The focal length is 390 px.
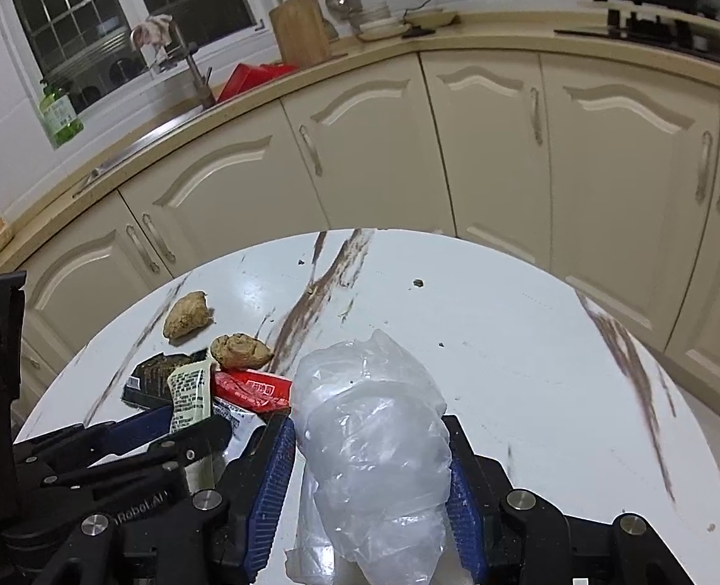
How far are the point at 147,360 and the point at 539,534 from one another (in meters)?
0.319

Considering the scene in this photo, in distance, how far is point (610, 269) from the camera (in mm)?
835

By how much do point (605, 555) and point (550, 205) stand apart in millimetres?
1001

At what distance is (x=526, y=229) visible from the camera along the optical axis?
3.404 feet

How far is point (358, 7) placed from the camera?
1313mm

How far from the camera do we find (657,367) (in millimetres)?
159

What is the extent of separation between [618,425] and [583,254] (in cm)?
89.4

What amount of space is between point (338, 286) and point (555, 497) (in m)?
0.203

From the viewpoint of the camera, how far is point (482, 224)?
1.200 metres

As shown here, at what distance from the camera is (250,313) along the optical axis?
0.963 ft

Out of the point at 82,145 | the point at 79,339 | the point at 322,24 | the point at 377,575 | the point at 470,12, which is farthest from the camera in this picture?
the point at 470,12

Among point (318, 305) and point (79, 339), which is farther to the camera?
point (79, 339)

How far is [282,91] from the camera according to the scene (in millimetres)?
831

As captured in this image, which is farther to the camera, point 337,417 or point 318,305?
point 318,305

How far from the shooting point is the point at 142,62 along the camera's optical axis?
1.112 meters

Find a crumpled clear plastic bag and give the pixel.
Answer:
(377, 440)

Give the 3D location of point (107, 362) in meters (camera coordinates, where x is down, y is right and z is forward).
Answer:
(0.062, -0.243, 0.313)

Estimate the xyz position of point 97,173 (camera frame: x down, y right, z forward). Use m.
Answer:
(-0.390, -0.807, 0.968)
